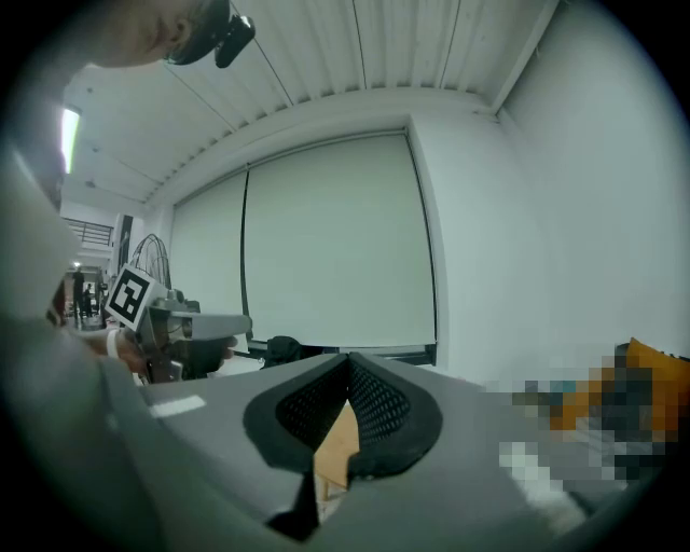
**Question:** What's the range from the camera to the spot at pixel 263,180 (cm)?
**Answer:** 148.9 centimetres.

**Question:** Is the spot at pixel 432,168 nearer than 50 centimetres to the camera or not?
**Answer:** Nope.

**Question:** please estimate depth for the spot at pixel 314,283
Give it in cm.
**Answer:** 133.4 centimetres.

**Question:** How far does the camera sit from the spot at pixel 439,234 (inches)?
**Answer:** 40.5 inches.

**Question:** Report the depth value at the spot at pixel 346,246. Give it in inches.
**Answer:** 51.0 inches.

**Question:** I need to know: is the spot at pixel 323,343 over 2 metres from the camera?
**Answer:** Nope.

